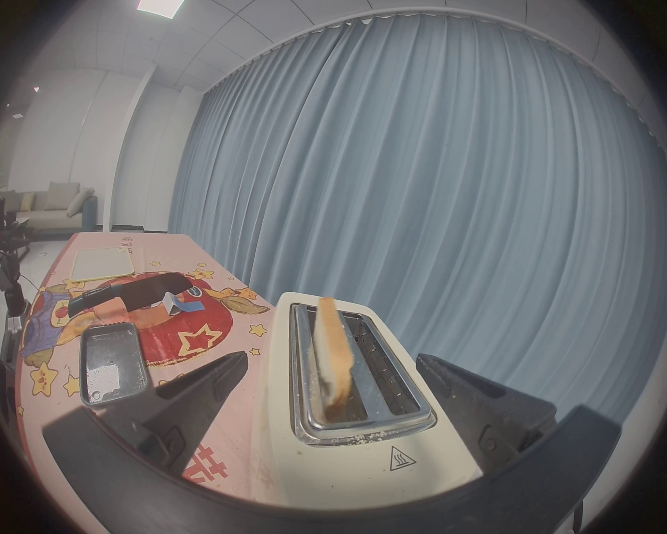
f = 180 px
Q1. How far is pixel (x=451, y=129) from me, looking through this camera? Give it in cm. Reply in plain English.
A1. Seen from the camera, pixel (x=451, y=129) lies at a depth of 64.7 cm.

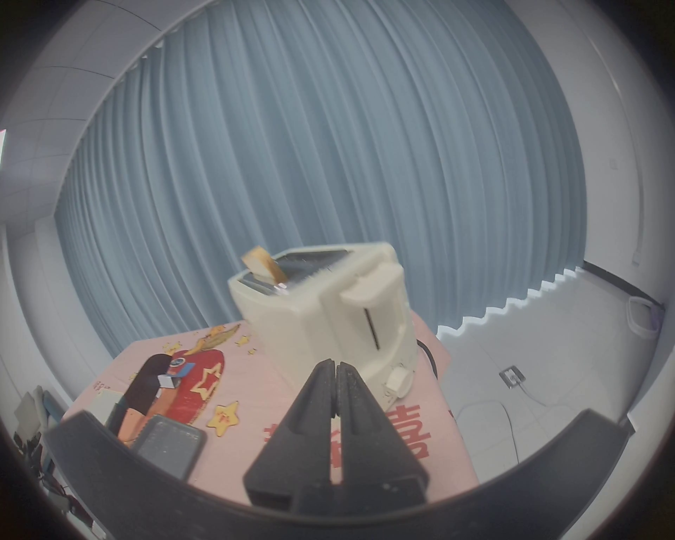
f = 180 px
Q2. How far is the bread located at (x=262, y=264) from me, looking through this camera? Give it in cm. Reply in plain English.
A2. Seen from the camera, the bread located at (x=262, y=264) lies at a depth of 21.0 cm.

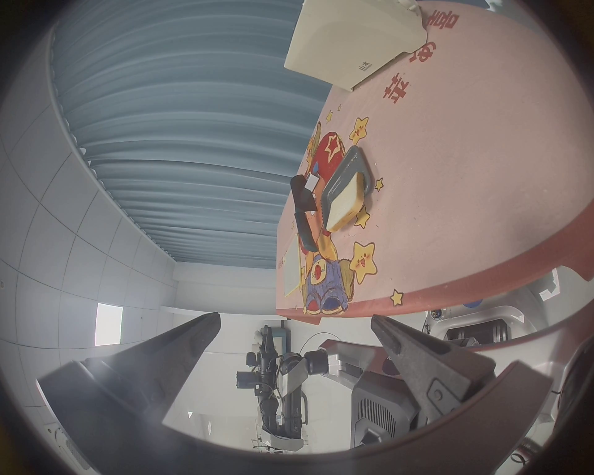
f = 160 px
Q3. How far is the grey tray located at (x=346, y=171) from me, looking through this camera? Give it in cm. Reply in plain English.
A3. Seen from the camera, the grey tray located at (x=346, y=171) lies at a depth of 29.7 cm.

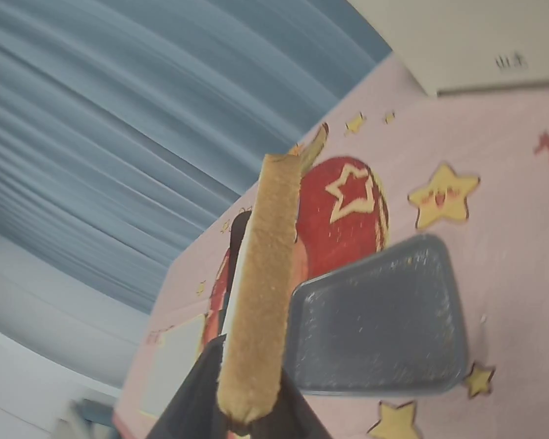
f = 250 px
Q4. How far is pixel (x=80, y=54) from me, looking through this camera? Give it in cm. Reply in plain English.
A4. Seen from the camera, pixel (x=80, y=54) lies at a depth of 77.1 cm.

